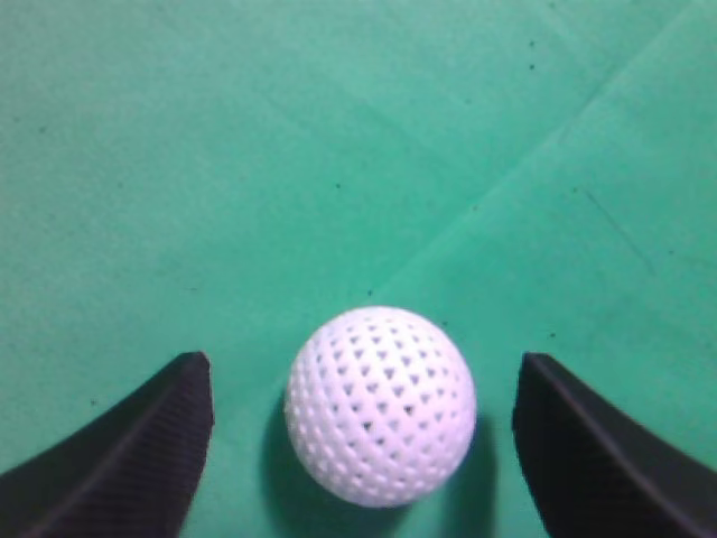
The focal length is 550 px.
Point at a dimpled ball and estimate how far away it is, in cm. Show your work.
Pixel: (382, 408)
Edges: (311, 337), (449, 476)
Size in pixels = √((449 − 311)² + (476 − 337)²) = 196 px
Real size ≈ 3.6 cm
Distance from the camera = focal length × real size ÷ size in pixels = 550 × 3.6 ÷ 196 = 10.1 cm
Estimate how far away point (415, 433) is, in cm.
9.7
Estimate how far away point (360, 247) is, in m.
0.136
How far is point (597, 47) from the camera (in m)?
0.147
